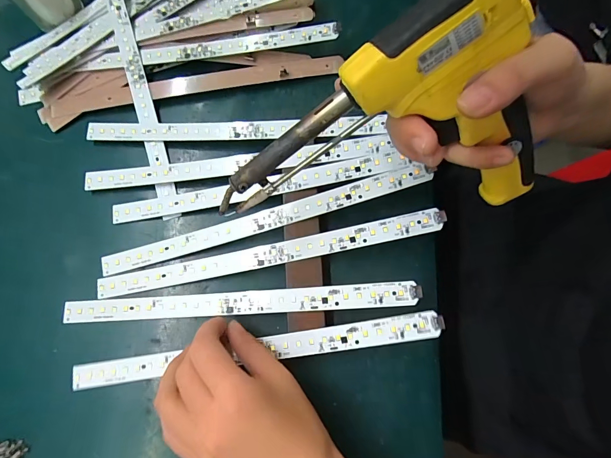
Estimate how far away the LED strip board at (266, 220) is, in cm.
29.8
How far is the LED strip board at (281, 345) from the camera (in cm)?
26.9
